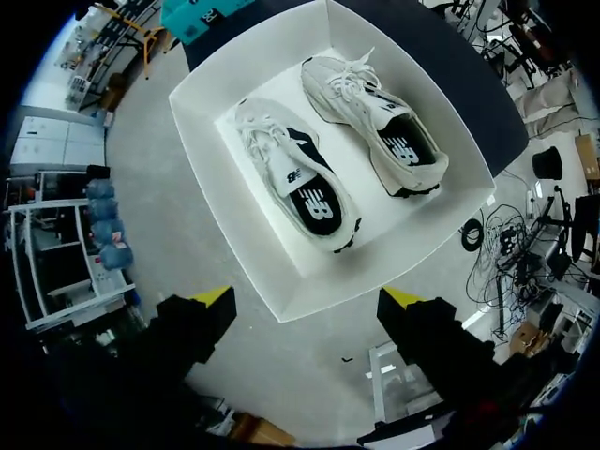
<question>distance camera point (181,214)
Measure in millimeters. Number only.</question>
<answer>1342</answer>
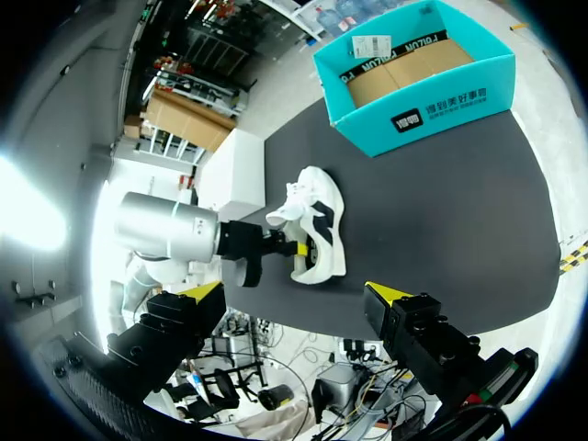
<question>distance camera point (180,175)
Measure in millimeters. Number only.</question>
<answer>4636</answer>
